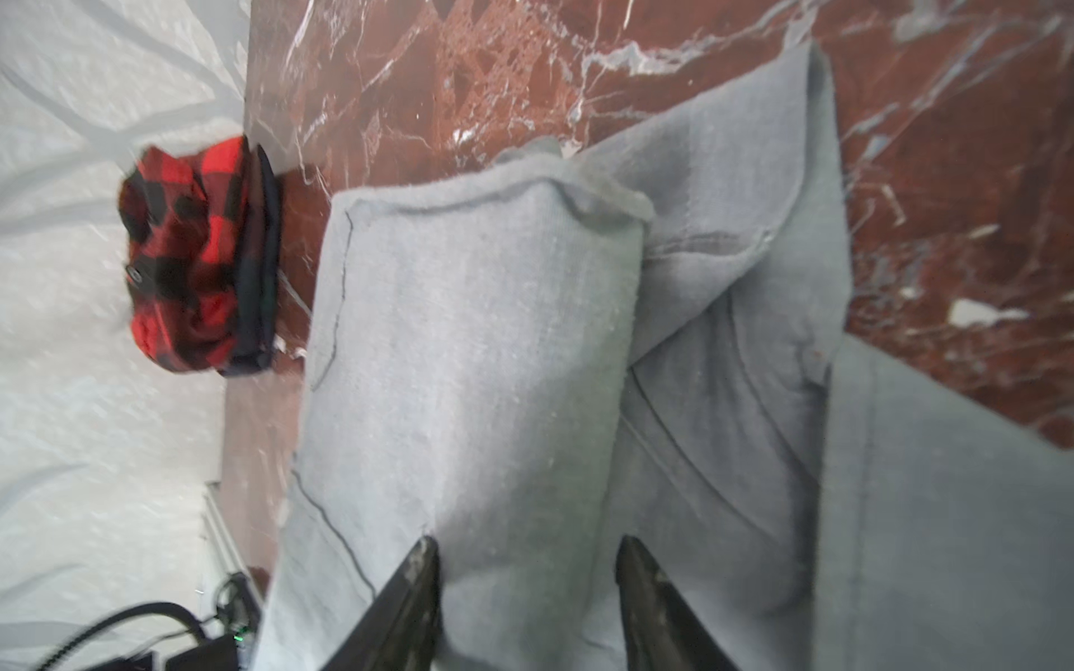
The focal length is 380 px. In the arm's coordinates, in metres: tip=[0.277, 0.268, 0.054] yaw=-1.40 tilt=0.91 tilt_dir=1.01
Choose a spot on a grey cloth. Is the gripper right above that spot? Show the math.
Grey cloth: at (576, 334)
Where the gripper would land: (519, 553)
Offset right in the picture ≈ 0.015 m
Offset up in the picture ≈ 0.051 m
Picture right, in the arm's axes = (cos(yaw), sin(yaw)) = (cos(-1.40), sin(-1.40)) = (0.170, -0.985)
Picture up, in the arm's axes = (-sin(yaw), cos(yaw)) = (0.985, 0.170)
Move = offset right × picture right + offset up × picture up = 0.015 × (0.170, -0.985) + 0.051 × (0.985, 0.170) = (0.053, -0.006) m
Target = tip + move = (0.277, 0.268) + (0.053, -0.006) = (0.330, 0.262) m
Distance to move = √(0.053² + (-0.006)²) = 0.053 m
Lined up (within 0.02 m)? 0.053 ≥ 0.02, so no
